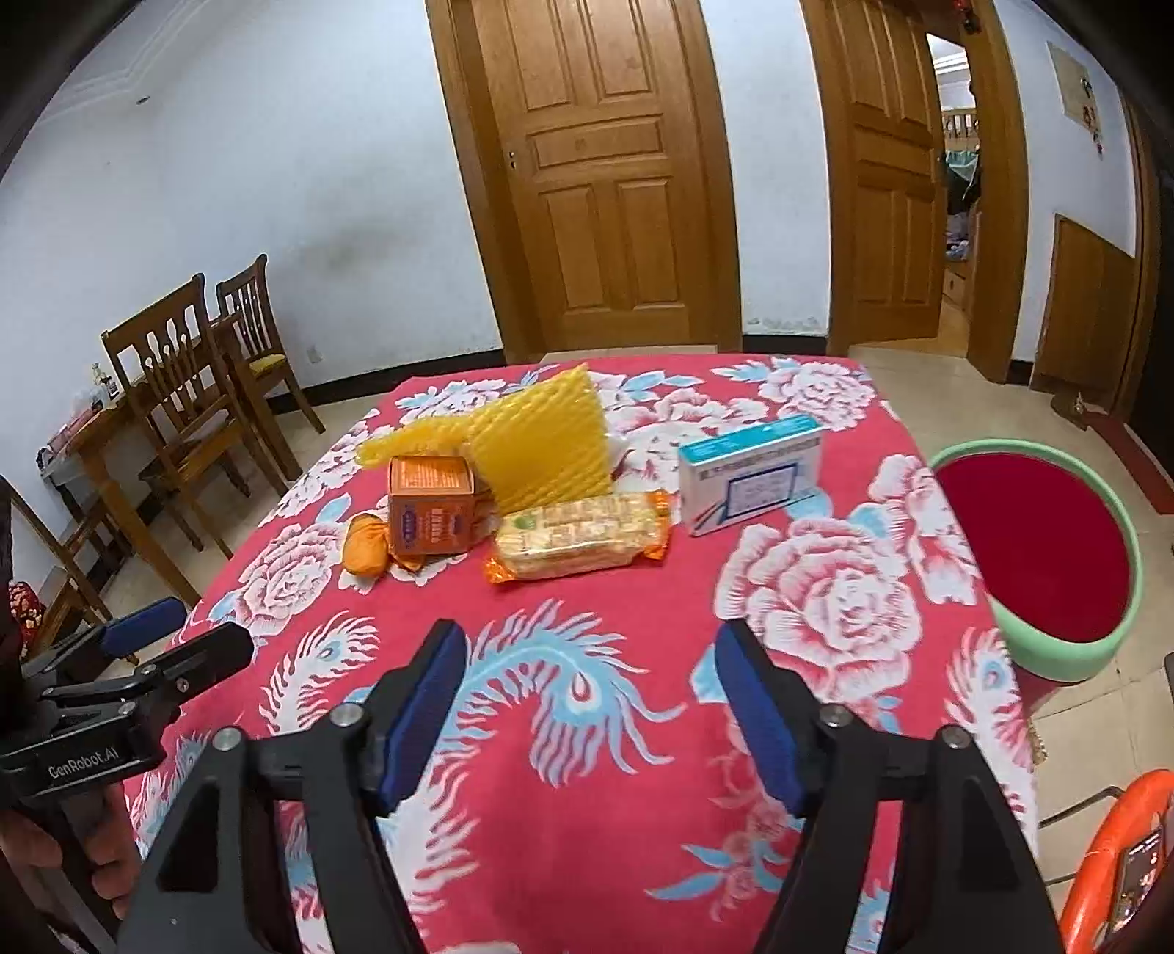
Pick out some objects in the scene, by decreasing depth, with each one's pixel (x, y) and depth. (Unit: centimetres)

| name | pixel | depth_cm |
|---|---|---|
| wooden chair | [243, 299] | 141.0 |
| orange wrapped item | [365, 549] | 25.1 |
| yellow foam packaging | [544, 443] | 25.0 |
| orange box | [432, 500] | 23.7 |
| orange wrapped item | [554, 541] | 23.2 |
| blue and white box | [747, 472] | 23.0 |
| wooden table | [591, 783] | 15.3 |

